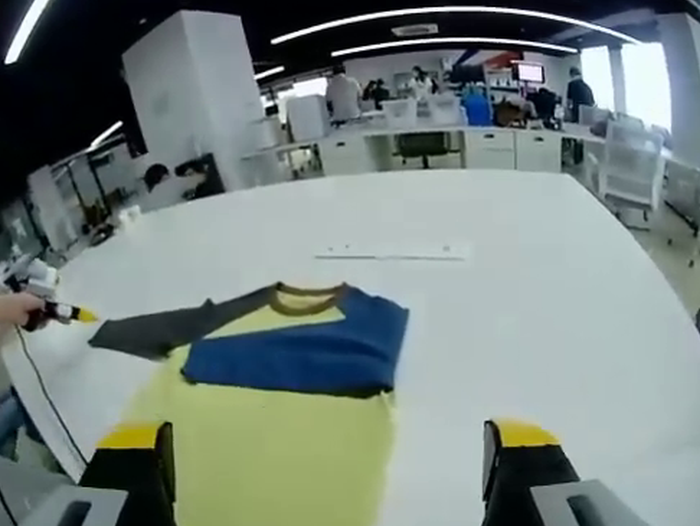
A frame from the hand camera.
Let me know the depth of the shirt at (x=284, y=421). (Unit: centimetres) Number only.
29.4
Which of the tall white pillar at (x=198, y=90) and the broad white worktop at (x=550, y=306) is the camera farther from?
tall white pillar
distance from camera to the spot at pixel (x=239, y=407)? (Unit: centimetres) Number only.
31.6
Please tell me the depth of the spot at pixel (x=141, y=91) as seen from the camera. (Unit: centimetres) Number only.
235.8
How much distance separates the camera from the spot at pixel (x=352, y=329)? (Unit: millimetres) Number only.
402
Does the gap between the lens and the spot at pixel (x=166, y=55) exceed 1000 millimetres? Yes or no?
yes
